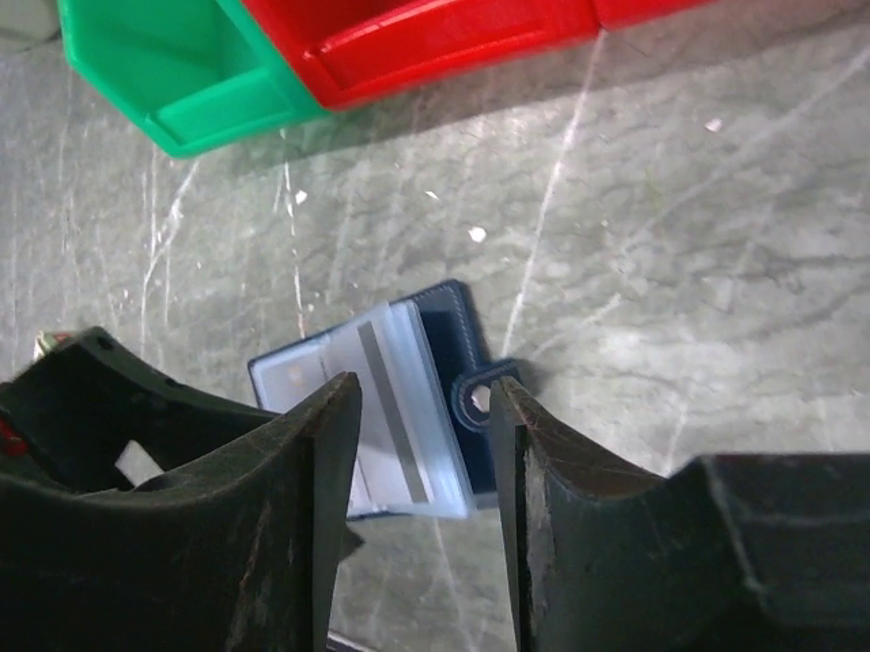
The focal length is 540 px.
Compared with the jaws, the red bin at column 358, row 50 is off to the left.
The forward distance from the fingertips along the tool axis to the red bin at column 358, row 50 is 12.5 cm.
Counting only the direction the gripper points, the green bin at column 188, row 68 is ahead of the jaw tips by 21.5 cm.
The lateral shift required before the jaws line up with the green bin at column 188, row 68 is 14.1 cm to the left.
